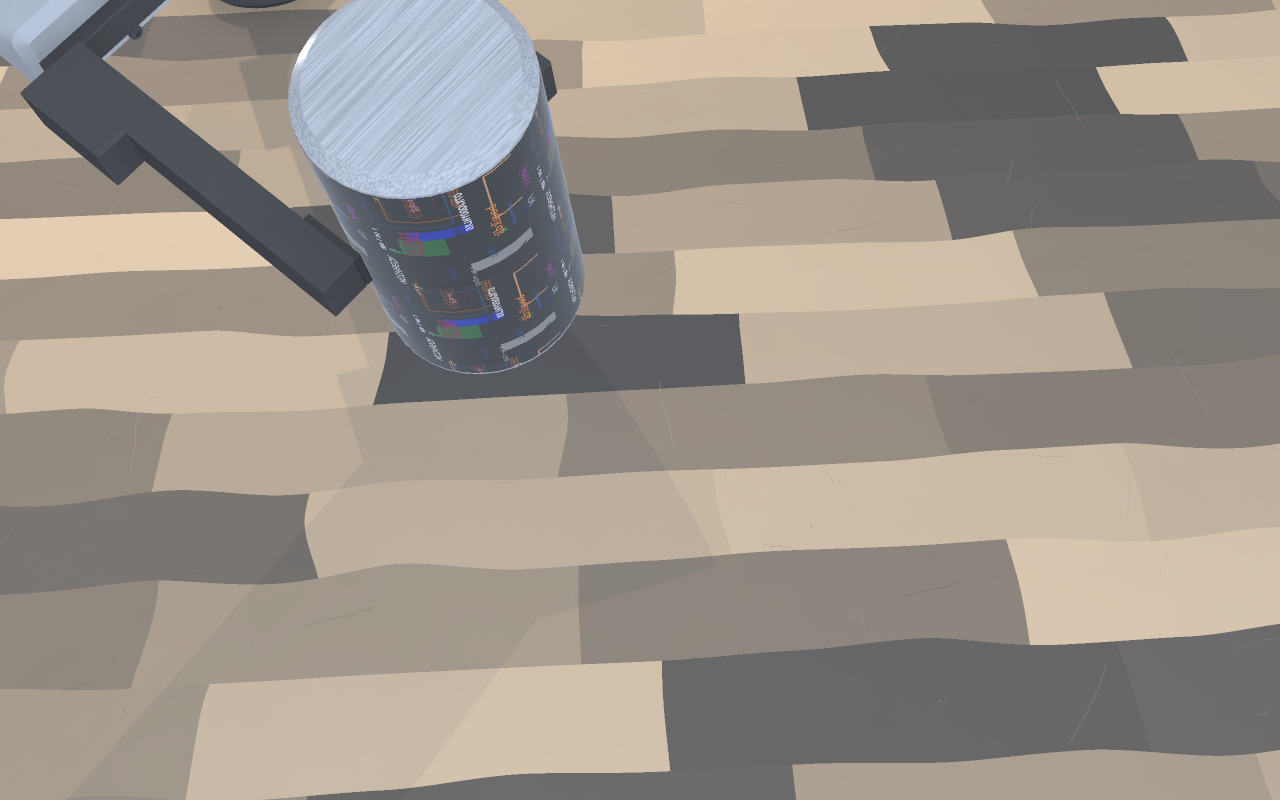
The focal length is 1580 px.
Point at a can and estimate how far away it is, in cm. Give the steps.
Location: (444, 175)
Endpoints: (332, 207), (559, 156)
Apparent span = √((559 - 332)² + (207 - 156)²) = 233 px
True span ≈ 6.3 cm
Distance = focal length × true span / apparent span = 1580 × 6.3 / 233 = 42.7 cm
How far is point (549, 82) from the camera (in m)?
0.476
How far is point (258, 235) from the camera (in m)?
0.454
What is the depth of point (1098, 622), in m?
0.578
